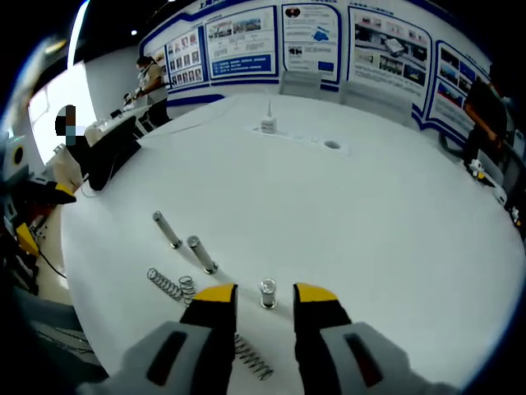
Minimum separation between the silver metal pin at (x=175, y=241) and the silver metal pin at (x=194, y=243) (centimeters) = 5.0 centimeters
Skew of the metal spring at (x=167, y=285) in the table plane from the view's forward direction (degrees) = 64°
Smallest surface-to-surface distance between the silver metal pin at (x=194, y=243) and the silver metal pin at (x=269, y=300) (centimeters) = 5.8 centimeters
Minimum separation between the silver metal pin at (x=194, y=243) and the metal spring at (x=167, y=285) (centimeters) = 3.6 centimeters
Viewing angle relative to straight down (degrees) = 47°
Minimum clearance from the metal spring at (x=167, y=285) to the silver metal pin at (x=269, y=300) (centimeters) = 8.5 centimeters
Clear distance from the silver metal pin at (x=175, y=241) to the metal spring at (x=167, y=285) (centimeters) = 3.8 centimeters
